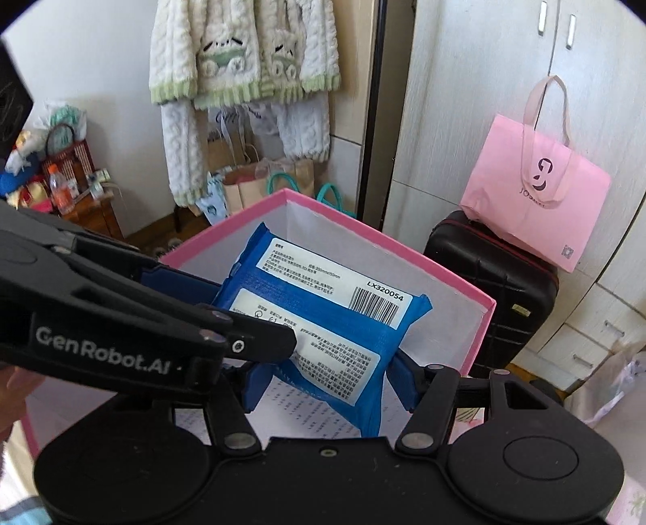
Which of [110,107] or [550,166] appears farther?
[110,107]

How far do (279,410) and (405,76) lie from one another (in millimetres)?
960

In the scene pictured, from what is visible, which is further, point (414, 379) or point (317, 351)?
point (317, 351)

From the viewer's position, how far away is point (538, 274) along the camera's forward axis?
0.573 meters

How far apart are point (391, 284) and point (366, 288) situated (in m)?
0.103

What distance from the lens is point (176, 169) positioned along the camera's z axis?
74.8 centimetres

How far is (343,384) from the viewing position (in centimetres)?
13.0

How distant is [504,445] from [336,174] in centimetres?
116.9

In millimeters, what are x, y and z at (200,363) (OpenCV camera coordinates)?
(-34, 21, 74)

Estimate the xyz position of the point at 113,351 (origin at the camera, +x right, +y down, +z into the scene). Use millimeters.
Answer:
(-49, 15, 55)

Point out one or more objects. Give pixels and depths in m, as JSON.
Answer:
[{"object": "pack", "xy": [323, 322], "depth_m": 0.143}]

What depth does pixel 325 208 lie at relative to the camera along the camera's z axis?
9.78 inches

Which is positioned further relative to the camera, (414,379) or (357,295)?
(357,295)

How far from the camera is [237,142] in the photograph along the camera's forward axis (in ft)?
4.088

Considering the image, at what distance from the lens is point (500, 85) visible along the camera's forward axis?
0.506 meters

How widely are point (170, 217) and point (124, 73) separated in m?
0.793

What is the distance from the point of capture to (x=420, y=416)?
66 mm

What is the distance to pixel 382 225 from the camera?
1013mm
